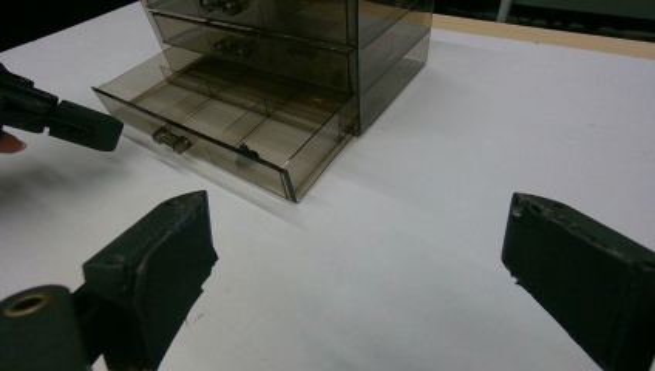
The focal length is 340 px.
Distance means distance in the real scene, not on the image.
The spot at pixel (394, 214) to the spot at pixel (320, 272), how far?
That's roughly 2.3 inches.

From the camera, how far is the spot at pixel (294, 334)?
Somewhere near 6.4 inches.

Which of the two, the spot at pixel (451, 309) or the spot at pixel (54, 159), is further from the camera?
The spot at pixel (54, 159) is more distant.

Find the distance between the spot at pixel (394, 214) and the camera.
I'd estimate 8.1 inches.

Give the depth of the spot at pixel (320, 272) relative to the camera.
Close to 7.2 inches.

